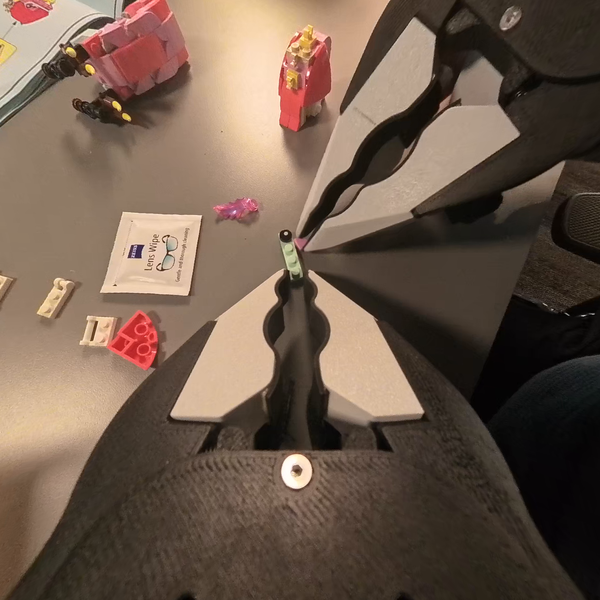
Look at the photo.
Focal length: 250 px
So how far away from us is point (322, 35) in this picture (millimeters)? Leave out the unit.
155

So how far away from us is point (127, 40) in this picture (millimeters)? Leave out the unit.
164

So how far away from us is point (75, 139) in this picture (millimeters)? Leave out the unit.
178

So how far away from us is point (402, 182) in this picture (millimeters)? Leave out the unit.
111

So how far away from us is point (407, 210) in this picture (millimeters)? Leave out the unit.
112

